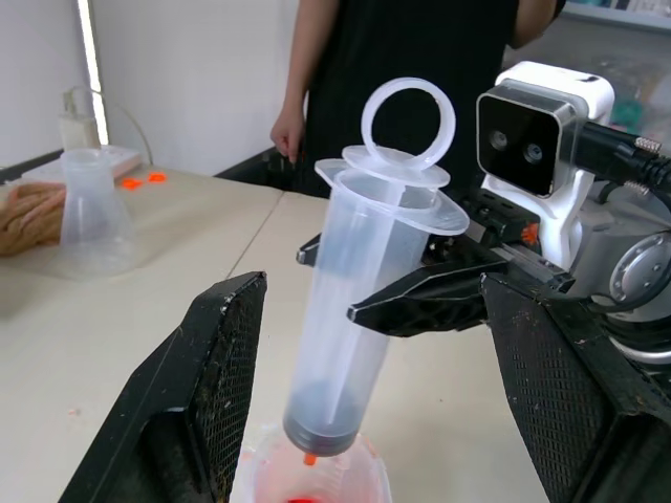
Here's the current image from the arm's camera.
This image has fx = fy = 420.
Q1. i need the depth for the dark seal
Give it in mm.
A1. 183 millimetres.

